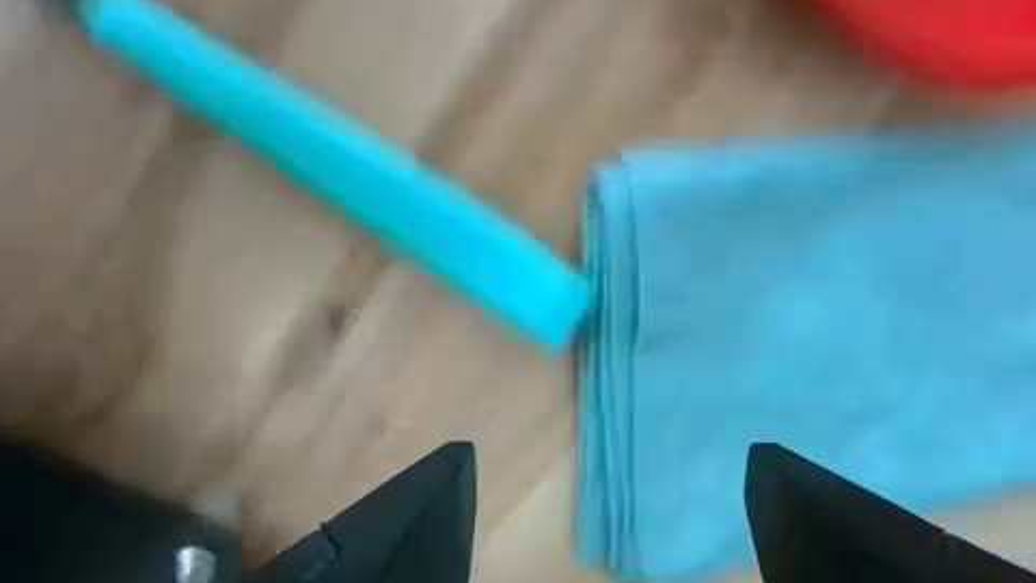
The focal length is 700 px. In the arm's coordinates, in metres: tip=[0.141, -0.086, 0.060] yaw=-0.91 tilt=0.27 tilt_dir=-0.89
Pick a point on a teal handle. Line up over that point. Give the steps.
Teal handle: pixel (339, 169)
Spot straight below the gripper: (517, 337)
Error right in the picture ~ -0.039 m
Error up in the picture ~ 0.043 m
Picture right, in the arm's axes = (cos(yaw), sin(yaw)) = (cos(-0.91), sin(-0.91)) = (0.614, -0.790)
Picture up, in the arm's axes = (-sin(yaw), cos(yaw)) = (0.790, 0.614)
Move = error right * picture right + error up * picture up = -0.039 * (0.614, -0.790) + 0.043 * (0.790, 0.614) = (0.010, 0.057) m
New position = tip + move = (0.141, -0.086) + (0.010, 0.057) = (0.151, -0.029) m
Length of the move = sqrt(0.010**2 + 0.057**2) = 0.058 m
Lined up before the move (within 0.02 m)? 0.058 >= 0.02, so no
